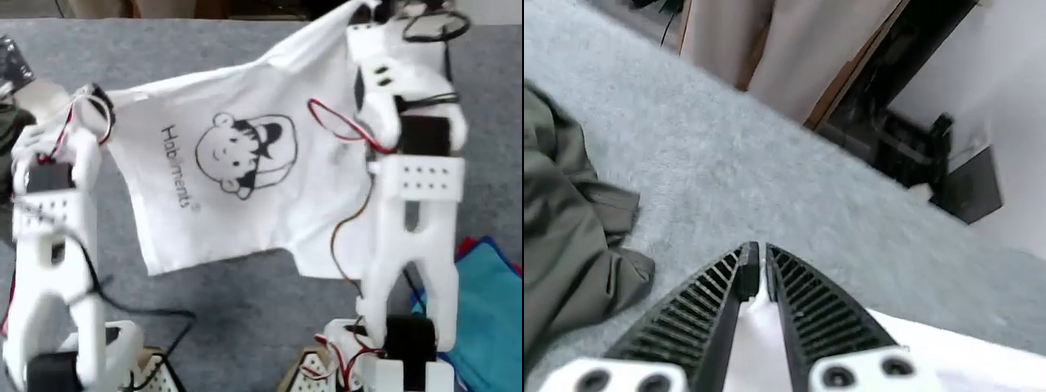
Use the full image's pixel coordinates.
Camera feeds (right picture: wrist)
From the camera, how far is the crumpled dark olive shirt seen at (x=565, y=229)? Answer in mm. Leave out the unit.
274

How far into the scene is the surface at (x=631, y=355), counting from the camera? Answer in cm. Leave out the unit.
8.1

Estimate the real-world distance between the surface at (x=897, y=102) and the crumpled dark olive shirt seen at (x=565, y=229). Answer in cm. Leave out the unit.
103.3

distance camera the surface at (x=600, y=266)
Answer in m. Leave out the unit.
0.269

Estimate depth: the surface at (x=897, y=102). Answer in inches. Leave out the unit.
43.9

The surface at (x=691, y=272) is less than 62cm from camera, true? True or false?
True.

